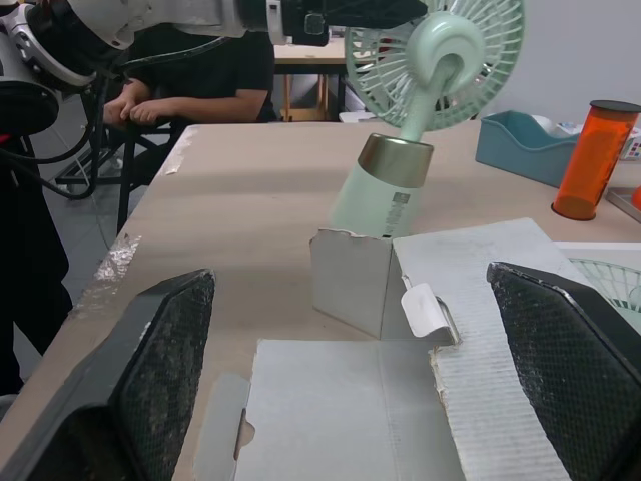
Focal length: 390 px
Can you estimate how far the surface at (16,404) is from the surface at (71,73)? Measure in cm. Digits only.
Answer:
22.8
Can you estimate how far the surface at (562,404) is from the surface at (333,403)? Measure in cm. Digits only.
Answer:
16.9
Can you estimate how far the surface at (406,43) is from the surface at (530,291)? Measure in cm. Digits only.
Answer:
25.3
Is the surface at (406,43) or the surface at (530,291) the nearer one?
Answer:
surface at (530,291)
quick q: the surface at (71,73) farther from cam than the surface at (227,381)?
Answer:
Yes.
